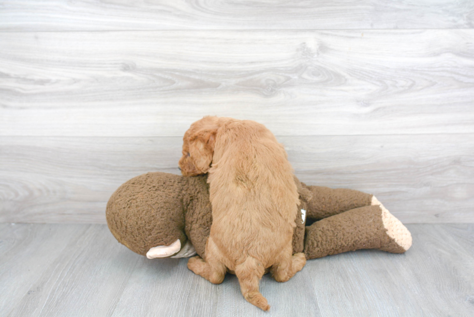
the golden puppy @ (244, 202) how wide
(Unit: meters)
about 0.132 m
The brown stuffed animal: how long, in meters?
about 0.516 m
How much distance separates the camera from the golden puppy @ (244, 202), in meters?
about 0.637 m
